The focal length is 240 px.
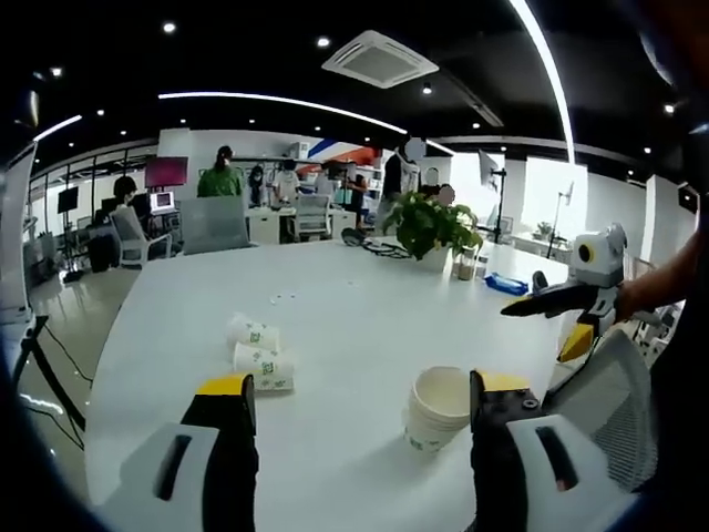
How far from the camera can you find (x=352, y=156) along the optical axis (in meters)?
6.216

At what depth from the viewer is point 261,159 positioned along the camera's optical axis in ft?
14.773

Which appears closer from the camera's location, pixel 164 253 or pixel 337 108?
pixel 164 253

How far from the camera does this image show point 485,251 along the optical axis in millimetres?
1432

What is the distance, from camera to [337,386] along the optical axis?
322 millimetres

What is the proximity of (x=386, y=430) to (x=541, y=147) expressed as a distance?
20.473 feet

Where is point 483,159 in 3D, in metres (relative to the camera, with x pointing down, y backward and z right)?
(-0.982, -1.795, 1.144)

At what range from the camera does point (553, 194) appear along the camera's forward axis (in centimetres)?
381.8

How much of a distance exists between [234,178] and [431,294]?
2232mm

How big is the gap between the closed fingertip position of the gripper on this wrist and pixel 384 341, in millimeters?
340

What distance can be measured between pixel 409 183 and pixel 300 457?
74.04 inches

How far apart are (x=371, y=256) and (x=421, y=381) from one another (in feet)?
2.815

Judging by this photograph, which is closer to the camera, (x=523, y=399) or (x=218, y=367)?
(x=523, y=399)

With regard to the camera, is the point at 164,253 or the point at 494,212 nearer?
the point at 164,253

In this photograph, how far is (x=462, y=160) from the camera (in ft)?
17.900

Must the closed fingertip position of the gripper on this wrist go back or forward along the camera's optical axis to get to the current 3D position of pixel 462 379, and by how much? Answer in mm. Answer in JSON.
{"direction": "forward", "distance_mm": 89}

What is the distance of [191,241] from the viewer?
118.3 centimetres

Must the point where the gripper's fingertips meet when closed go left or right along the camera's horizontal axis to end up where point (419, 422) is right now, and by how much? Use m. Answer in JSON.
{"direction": "right", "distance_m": 0.059}

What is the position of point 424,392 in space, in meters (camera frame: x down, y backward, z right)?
(0.133, -0.212, 0.067)

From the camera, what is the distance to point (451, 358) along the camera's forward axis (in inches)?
15.54

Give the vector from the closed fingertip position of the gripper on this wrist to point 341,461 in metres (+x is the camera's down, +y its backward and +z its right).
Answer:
(0.175, -0.073, -0.019)

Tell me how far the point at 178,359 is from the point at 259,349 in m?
0.192

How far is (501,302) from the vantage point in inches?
25.46

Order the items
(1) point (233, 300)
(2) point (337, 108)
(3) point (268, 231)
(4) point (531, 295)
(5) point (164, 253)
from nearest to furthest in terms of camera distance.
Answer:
(4) point (531, 295)
(1) point (233, 300)
(5) point (164, 253)
(3) point (268, 231)
(2) point (337, 108)

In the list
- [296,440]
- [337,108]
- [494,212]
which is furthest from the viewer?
[337,108]

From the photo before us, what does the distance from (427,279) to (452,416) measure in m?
0.673

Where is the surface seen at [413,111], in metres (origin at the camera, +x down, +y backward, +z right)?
(-3.188, -4.019, 1.111)
